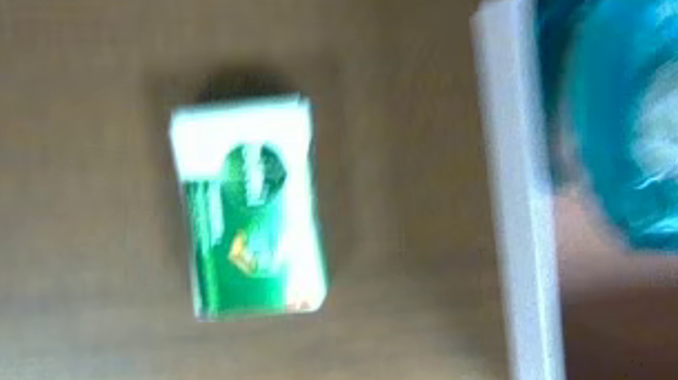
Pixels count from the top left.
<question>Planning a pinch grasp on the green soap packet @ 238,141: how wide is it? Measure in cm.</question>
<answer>In reality, the green soap packet @ 238,141 is 5.3 cm wide.</answer>
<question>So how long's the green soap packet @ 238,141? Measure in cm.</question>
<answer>The true length of the green soap packet @ 238,141, not its pixel size, is 9.0 cm.</answer>
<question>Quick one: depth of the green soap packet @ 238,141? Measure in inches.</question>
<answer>Seen from the camera, the green soap packet @ 238,141 lies at a depth of 11.7 in.</answer>
